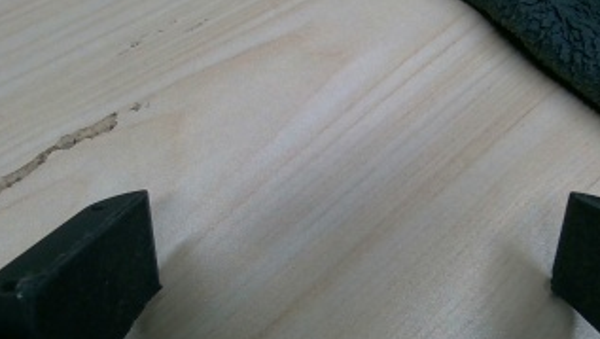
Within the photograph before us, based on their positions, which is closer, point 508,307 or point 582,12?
point 508,307

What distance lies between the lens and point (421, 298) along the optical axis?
93mm

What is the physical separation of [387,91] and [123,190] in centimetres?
7.8

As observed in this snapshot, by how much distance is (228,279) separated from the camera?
0.097m

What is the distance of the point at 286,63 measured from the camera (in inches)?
5.04

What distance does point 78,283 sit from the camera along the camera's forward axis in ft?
0.205

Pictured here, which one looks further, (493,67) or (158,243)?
(493,67)

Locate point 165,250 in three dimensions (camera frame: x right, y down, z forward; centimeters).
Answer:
(-3.3, 2.0, 10.1)

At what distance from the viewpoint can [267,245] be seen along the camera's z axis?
0.101m

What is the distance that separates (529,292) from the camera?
93mm

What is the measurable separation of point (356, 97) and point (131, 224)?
0.238ft

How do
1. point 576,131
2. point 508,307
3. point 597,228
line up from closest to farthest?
point 597,228, point 508,307, point 576,131

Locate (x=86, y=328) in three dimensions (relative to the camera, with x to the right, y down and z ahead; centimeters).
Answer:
(-3.3, 2.5, 6.4)

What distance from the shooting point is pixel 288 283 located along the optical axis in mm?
96

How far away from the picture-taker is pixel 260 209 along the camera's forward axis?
10.6 cm

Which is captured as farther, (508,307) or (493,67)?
(493,67)

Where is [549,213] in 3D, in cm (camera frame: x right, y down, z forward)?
(6.4, 1.1, 10.2)

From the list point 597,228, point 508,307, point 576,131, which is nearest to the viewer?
point 597,228

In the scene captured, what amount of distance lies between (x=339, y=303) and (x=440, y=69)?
0.077 m

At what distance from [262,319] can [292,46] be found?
8.3 centimetres

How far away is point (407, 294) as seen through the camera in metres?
0.094

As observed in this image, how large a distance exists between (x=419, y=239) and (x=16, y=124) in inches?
4.61

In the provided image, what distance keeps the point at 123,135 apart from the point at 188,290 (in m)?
0.049
